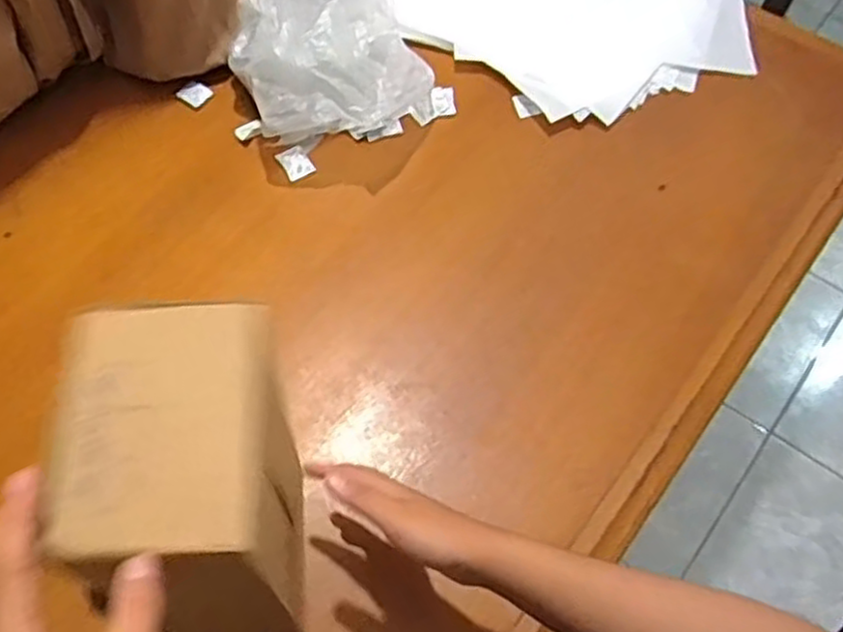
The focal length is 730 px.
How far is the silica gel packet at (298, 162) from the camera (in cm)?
78.6
